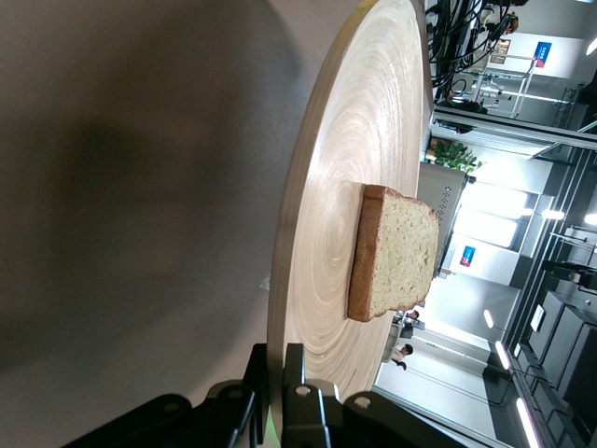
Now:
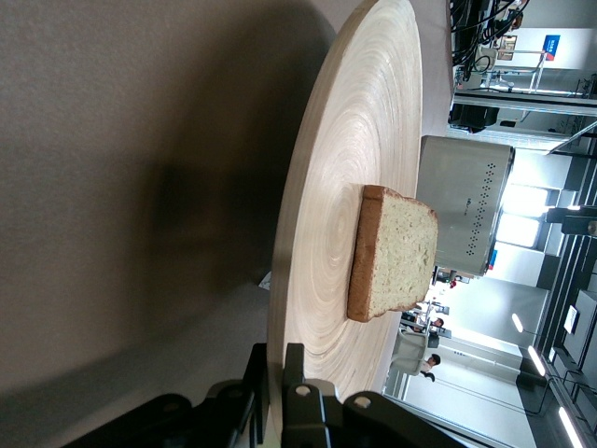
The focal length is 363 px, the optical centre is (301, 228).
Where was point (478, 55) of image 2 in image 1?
[455, 79]
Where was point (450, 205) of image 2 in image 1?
hidden
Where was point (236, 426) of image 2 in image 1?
on the gripper
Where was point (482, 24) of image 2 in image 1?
[460, 52]
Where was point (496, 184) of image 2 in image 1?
[451, 204]
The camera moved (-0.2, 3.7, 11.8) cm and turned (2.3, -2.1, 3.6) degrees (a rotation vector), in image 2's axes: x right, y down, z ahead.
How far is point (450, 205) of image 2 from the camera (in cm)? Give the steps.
Same point in image 1: hidden, so can't triangulate
Depth by eye ≈ 66.6 cm
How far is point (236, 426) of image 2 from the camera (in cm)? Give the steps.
Same point in image 1: it moves with the camera, so can't triangulate
Depth by eye ≈ 9.6 cm
